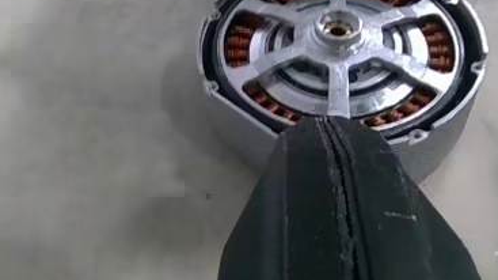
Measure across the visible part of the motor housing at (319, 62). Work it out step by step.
True span ≈ 8.9 cm
Edges: (197, 53), (483, 76)
Span in pixels = √((483 - 197)² + (76 - 53)²) = 287 px
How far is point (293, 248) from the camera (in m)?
0.063
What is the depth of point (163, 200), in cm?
16.9
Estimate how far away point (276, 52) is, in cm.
17.0
